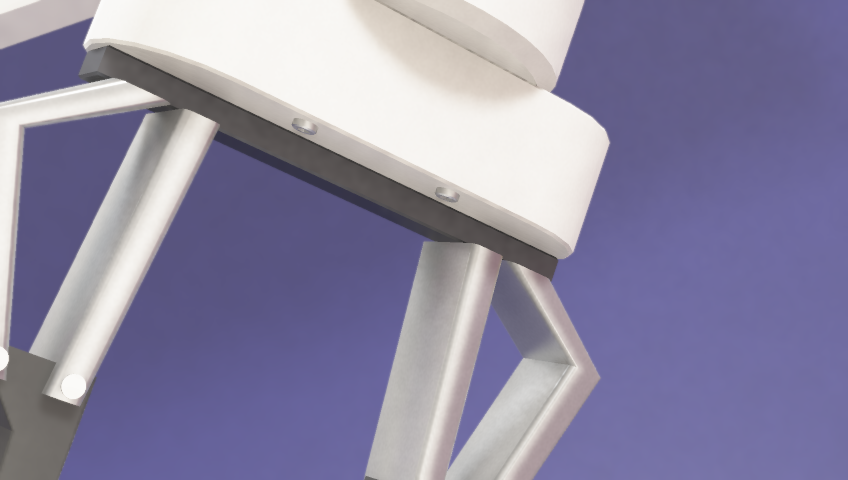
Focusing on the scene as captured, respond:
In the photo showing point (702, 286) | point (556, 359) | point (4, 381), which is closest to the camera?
point (4, 381)

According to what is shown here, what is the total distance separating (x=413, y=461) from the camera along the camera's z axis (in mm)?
318

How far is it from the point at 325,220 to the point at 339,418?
0.210m

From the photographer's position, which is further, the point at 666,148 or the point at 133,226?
the point at 666,148

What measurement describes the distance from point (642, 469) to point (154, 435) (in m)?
0.450

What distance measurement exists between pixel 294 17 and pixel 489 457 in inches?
4.20

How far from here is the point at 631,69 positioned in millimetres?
1622

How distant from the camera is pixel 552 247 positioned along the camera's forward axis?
329mm

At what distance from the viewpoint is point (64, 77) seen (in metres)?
1.619

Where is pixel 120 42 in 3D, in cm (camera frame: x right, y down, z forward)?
(-5.5, -3.6, 28.3)

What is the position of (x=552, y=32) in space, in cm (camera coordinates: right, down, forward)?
(2.5, -4.1, 30.5)

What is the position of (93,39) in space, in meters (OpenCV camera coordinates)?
(-0.062, -0.037, 0.289)

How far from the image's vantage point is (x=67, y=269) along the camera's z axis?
151.4cm

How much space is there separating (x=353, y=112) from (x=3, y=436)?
0.087m

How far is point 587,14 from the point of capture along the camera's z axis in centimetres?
165.5

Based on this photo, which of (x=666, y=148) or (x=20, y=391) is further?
(x=666, y=148)

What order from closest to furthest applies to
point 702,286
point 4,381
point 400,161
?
point 4,381, point 400,161, point 702,286

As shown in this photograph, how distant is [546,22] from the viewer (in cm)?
30.2

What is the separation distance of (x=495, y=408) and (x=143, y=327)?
3.856 feet

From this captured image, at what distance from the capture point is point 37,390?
0.913 feet

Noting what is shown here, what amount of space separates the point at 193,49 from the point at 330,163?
0.043m

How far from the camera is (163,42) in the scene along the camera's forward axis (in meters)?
0.279
